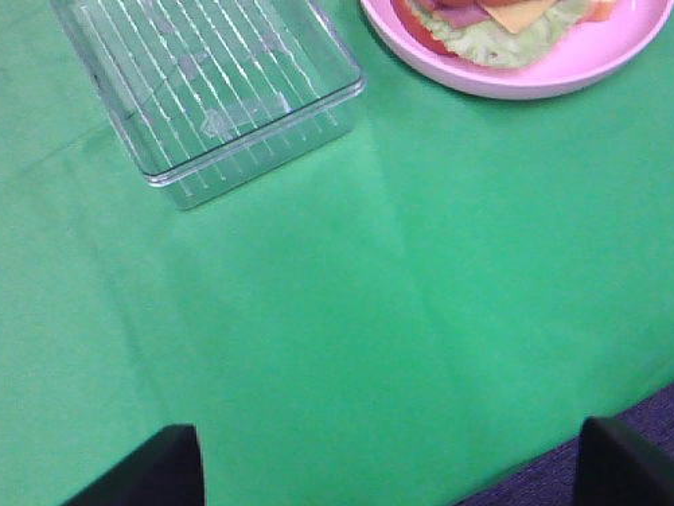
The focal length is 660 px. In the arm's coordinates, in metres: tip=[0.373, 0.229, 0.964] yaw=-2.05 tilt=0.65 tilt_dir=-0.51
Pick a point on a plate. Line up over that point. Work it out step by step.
Plate: pixel (595, 50)
Going straight down, the gripper lands at: (365, 483)
Error right in the image ≈ 0.143 m
Error up in the image ≈ 0.273 m
Image right, in the arm's axes = (cos(yaw), sin(yaw)) = (cos(-2.05), sin(-2.05)) = (-0.461, -0.887)
Image up, in the arm's axes = (-sin(yaw), cos(yaw)) = (0.887, -0.461)
Move = error right × image right + error up × image up = 0.143 × (-0.461, -0.887) + 0.273 × (0.887, -0.461) = (0.176, -0.253) m
Target = tip + move = (0.373, 0.229) + (0.176, -0.253) = (0.549, -0.024) m
Distance to move = √(0.176² + (-0.253)²) = 0.308 m
Already lined up (within 0.02 m)? 0.308 ≥ 0.02, so no
